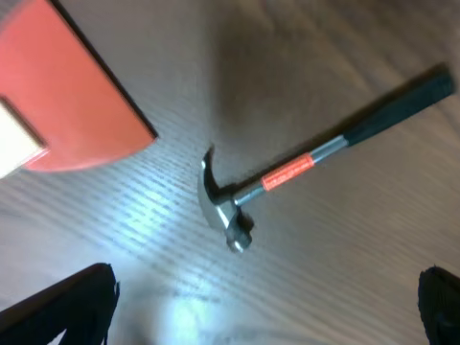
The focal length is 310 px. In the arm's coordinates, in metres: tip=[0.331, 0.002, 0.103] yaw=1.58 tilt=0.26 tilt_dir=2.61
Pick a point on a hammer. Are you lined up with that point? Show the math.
Hammer: at (222, 202)
Spot straight below the gripper: (245, 185)
Gap right in the picture ~ -0.015 m
Gap up in the picture ~ -0.010 m
Picture right, in the arm's axes = (cos(yaw), sin(yaw)) = (cos(1.58), sin(1.58)) = (-0.009, 1.000)
Picture up, in the arm's axes = (-sin(yaw), cos(yaw)) = (-1.000, -0.009)
Move = gap right * picture right + gap up * picture up = -0.015 * (-0.009, 1.000) + (-0.010) * (-1.000, -0.009) = (0.010, -0.015) m
New position = tip + move = (0.331, 0.002) + (0.010, -0.015) = (0.341, -0.013) m
Distance to move = sqrt(0.010**2 + (-0.015)**2) = 0.018 m
Lined up (within 0.02 m)? 0.018 < 0.02, so yes
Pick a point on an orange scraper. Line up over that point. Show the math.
Orange scraper: at (54, 120)
Spot straight below the gripper: (245, 185)
Gap right in the picture ~ -0.110 m
Gap up in the picture ~ 0.041 m
Picture right, in the arm's axes = (cos(yaw), sin(yaw)) = (cos(1.58), sin(1.58)) = (-0.009, 1.000)
Picture up, in the arm's axes = (-sin(yaw), cos(yaw)) = (-1.000, -0.009)
Move = gap right * picture right + gap up * picture up = -0.110 * (-0.009, 1.000) + 0.041 * (-1.000, -0.009) = (-0.040, -0.110) m
New position = tip + move = (0.331, 0.002) + (-0.040, -0.110) = (0.291, -0.108) m
Distance to move = sqrt((-0.040)**2 + (-0.110)**2) = 0.117 m
Already lined up (within 0.02 m)? 0.117 >= 0.02, so no
